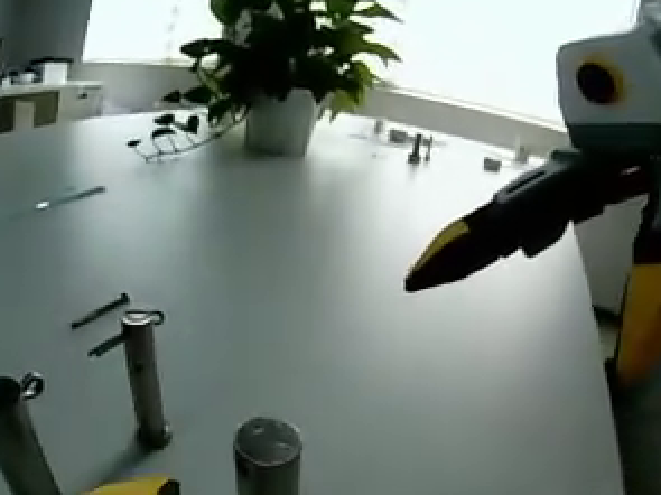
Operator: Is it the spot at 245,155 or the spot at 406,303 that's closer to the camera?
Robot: spot at 406,303
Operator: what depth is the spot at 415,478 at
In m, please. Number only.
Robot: 0.193
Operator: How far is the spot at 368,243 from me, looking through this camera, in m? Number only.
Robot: 0.485
